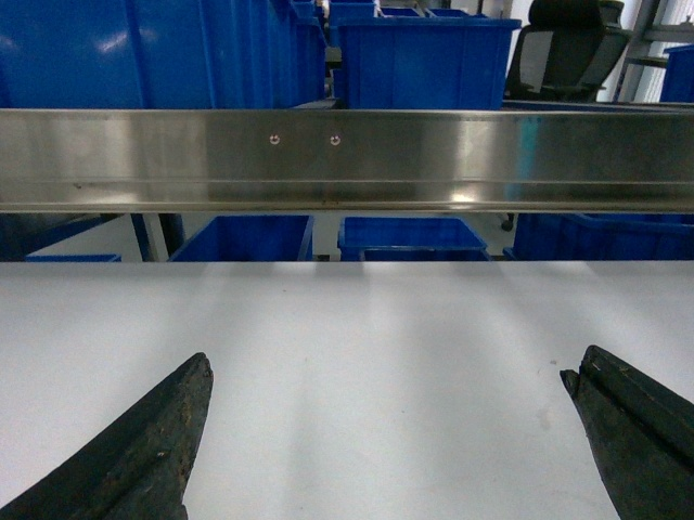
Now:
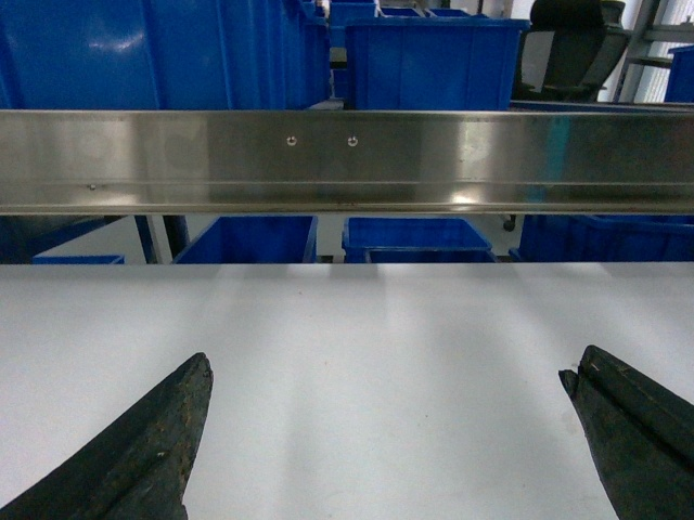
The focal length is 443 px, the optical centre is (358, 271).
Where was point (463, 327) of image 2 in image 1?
[445, 325]
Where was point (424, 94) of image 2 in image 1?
[417, 94]
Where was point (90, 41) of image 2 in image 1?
[75, 42]
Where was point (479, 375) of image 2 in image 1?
[458, 372]
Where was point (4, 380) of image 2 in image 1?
out of view
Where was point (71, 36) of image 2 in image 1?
[56, 36]
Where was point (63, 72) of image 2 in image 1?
[49, 71]
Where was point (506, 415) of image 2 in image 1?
[483, 411]
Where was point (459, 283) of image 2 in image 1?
[444, 281]
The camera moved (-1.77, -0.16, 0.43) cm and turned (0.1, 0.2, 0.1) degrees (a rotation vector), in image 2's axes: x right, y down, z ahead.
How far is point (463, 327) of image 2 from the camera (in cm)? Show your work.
Same point in image 1: (445, 325)
Lens distortion: small
With the camera's turn undone = (445, 325) rotated by (-0.1, -0.2, -0.1) degrees = (444, 326)
Parallax in x = 444 − 463 = -19 px
Pixels from centre = 444 − 358 = 86 px
Depth = (focal length × move right − pixels from centre × move ahead) / parallax = (443 × (-1.77) − 86 × 0.43) / (-19) = (-784.11 − 36.98) / (-19) = -821.09 / (-19) = 43.2 cm
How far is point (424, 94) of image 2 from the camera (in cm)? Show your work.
Same point in image 1: (417, 94)
Lens distortion: small
With the camera's turn undone = (417, 94) rotated by (-0.1, -0.2, -0.1) degrees = (415, 95)
Parallax in x = 415 − 424 = -9 px, too small to triangulate
Depth by eye ≈ 87.0 cm
